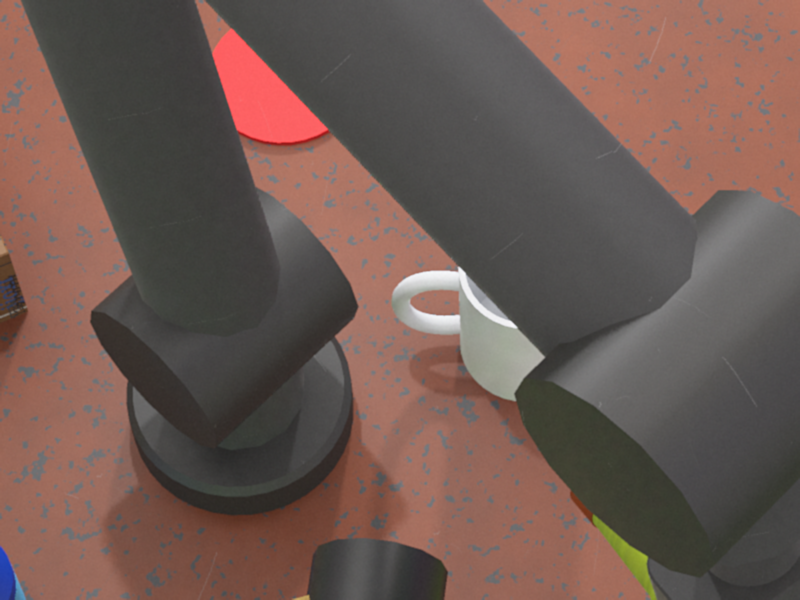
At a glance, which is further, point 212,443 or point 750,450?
point 212,443

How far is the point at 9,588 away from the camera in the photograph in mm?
1446

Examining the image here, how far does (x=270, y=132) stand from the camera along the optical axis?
1649mm

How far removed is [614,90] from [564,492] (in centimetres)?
25.3

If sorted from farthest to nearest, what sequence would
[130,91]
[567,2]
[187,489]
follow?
[567,2], [187,489], [130,91]

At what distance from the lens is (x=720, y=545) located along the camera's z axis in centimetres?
97.0

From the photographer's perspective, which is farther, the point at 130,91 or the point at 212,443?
the point at 212,443

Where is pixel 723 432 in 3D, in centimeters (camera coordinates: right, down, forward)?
(10.8, 4.4, 95.5)

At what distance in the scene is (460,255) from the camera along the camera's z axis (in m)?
1.003

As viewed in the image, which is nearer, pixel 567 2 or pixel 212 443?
pixel 212 443

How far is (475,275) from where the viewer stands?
100.3 centimetres

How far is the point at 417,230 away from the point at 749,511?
2.195 ft

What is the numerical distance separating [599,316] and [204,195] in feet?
1.249

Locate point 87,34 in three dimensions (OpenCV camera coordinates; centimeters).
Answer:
(-13.2, -11.2, 120.6)

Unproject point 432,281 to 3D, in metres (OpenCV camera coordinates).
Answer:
(0.017, -0.010, 1.518)

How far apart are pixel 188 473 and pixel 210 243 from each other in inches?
8.39

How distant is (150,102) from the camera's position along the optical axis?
1.251m

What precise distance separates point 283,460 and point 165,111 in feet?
1.041

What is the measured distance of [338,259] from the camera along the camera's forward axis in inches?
63.65

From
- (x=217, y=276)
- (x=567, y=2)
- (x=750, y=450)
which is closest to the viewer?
(x=750, y=450)

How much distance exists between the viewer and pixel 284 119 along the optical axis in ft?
5.422

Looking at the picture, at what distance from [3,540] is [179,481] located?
0.105 meters

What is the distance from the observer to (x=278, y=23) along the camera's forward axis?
1.001m
